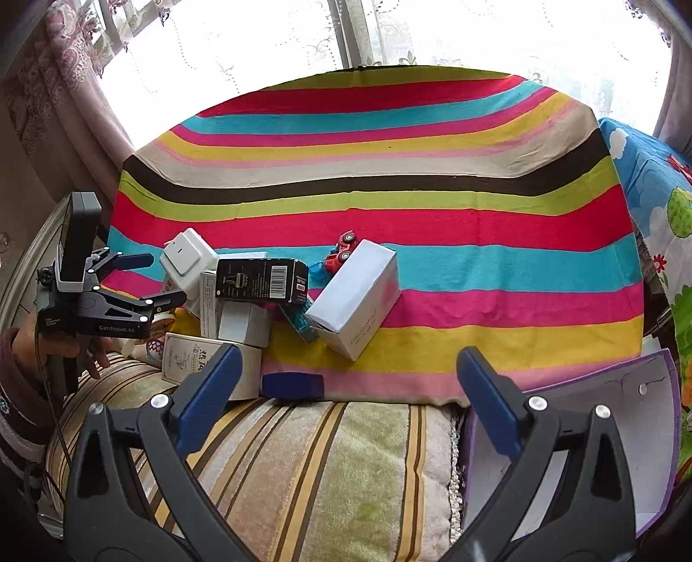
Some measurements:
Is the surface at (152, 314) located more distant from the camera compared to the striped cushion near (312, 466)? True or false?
True.

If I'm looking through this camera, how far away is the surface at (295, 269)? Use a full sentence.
From the viewpoint of this photo, the surface at (295, 269) is 219 mm away.

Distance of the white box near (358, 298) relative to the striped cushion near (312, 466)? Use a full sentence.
The distance of the striped cushion near (312, 466) from the white box near (358, 298) is about 127 mm.

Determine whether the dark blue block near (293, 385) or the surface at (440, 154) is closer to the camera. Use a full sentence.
From the camera's viewpoint, the closer of the dark blue block near (293, 385) and the surface at (440, 154) is the dark blue block near (293, 385).

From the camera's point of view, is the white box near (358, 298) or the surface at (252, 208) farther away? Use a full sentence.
Between the surface at (252, 208) and the white box near (358, 298), the more distant from the lens is the surface at (252, 208).

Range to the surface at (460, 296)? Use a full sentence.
The surface at (460, 296) sits 252 mm from the camera.

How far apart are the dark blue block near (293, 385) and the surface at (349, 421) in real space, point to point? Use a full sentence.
The 3D distance between the dark blue block near (293, 385) and the surface at (349, 421) comes to 56 mm.

